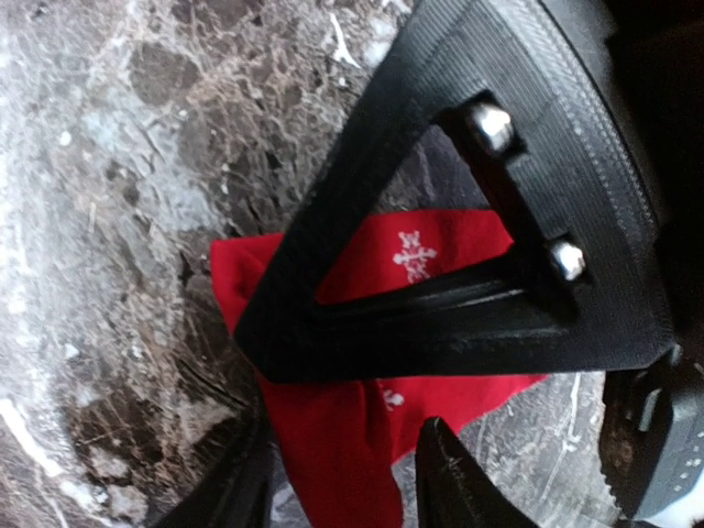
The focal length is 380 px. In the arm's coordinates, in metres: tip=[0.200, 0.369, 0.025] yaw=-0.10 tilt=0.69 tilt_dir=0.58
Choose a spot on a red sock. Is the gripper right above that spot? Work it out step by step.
Red sock: at (343, 433)
Spot straight below the gripper: (342, 455)
Error right in the picture ≈ -0.005 m
Error up in the picture ≈ 0.013 m
Picture right, in the arm's axes = (cos(yaw), sin(yaw)) = (cos(-0.10), sin(-0.10)) = (0.995, -0.100)
Picture up, in the arm's axes = (-sin(yaw), cos(yaw)) = (0.100, 0.995)
Move = error right × picture right + error up × picture up = -0.005 × (0.995, -0.100) + 0.013 × (0.100, 0.995) = (-0.004, 0.013) m
Goal = tip + move = (0.200, 0.369) + (-0.004, 0.013) = (0.196, 0.382) m
Length of the move = √((-0.004)² + 0.013²) = 0.014 m
Lined up (within 0.02 m)? 0.014 < 0.02, so yes
